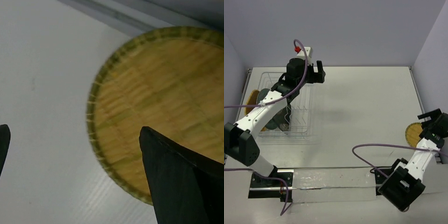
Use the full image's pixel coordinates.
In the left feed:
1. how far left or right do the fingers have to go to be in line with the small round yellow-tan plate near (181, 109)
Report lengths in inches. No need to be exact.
4 in to the right
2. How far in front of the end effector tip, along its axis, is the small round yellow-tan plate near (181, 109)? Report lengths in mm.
58 mm
